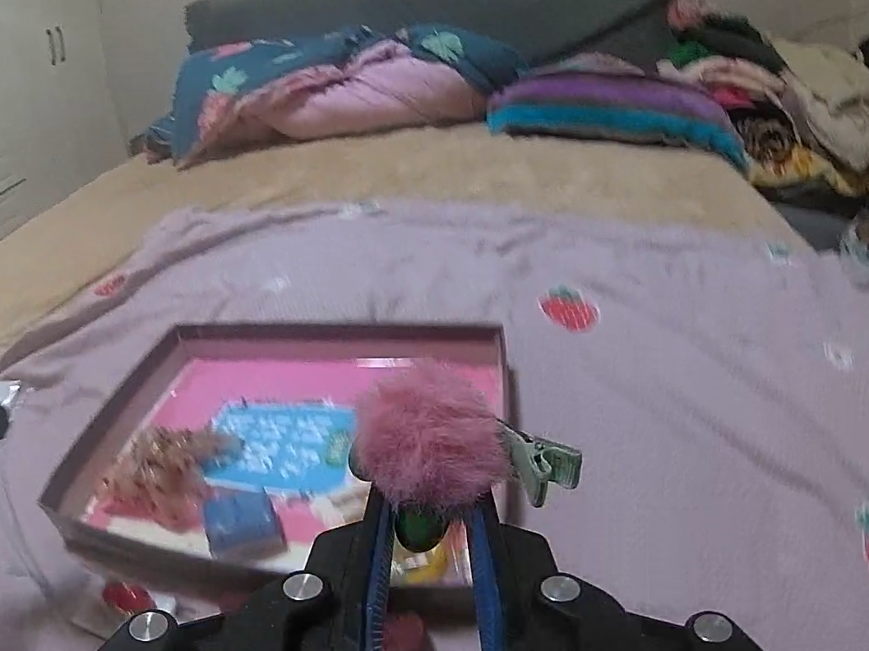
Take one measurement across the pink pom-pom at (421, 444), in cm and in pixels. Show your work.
Actual span ≈ 3.2 cm
Edge pixels: (367, 477), (487, 405)
Span in the image = sqrt((487 - 367)^2 + (477 - 405)^2) = 140 px
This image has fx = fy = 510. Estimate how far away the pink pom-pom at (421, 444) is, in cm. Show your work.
Depth = focal length * actual span / span in the image = 510 * 3.2 / 140 = 11.7 cm
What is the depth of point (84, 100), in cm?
199.7
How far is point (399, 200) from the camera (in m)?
0.73
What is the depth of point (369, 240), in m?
0.61
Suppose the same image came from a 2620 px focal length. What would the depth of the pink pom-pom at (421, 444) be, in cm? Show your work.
Depth = focal length * actual span / span in the image = 2620 * 3.2 / 140 = 59.9 cm
